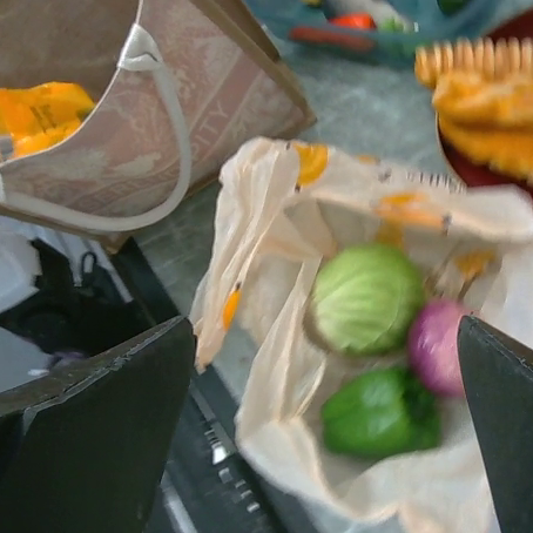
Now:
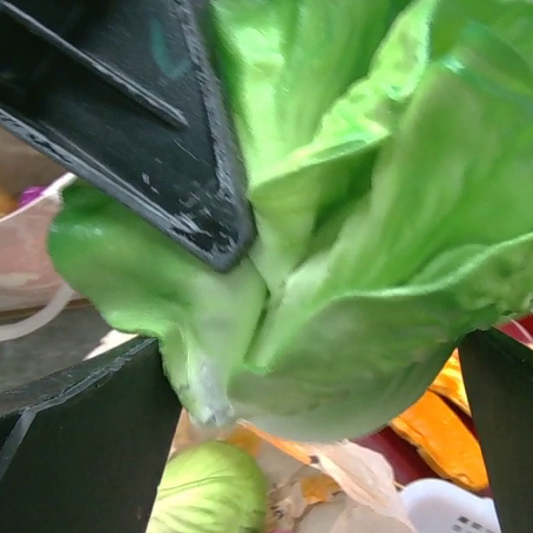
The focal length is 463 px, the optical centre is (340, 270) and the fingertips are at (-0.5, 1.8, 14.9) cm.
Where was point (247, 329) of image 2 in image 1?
out of view
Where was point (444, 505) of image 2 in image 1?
out of view
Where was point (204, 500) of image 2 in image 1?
[359, 288]
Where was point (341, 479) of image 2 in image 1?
[476, 228]
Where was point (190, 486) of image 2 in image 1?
[344, 281]
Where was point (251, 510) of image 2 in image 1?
[406, 289]
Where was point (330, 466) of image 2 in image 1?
[463, 220]
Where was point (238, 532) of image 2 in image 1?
[399, 309]
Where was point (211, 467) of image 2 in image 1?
[358, 262]
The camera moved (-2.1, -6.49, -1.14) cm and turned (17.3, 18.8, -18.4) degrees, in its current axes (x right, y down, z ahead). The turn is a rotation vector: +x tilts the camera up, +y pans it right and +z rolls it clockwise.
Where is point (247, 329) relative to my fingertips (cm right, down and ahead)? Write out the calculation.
In image 1: out of view, so can't triangulate
Depth ≈ 10.9 cm
Right of the camera = (x − centre x) × depth ÷ focal length = (247 − 340) × 10.9 ÷ 463 = -2.2 cm
Down from the camera = (y − centre y) × depth ÷ focal length = (329 − 270) × 10.9 ÷ 463 = 1.4 cm
Offset = (right, down, depth) − fingertips = (-2.2, 1.4, 10.9) − (-0.5, 1.8, 14.9) = (-1.7, -0.4, -4.0) cm
Between the fingers? no
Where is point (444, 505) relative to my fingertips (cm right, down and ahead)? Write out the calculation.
In image 1: out of view, so can't triangulate
Depth ≈ 34.8 cm
Right of the camera ≈ 7.9 cm
Down from the camera ≈ 17.8 cm
Offset = (right, down, depth) − fingertips = (7.9, 17.8, 34.8) − (-0.5, 1.8, 14.9) = (8.4, 16.0, 19.9) cm
Between the fingers? no
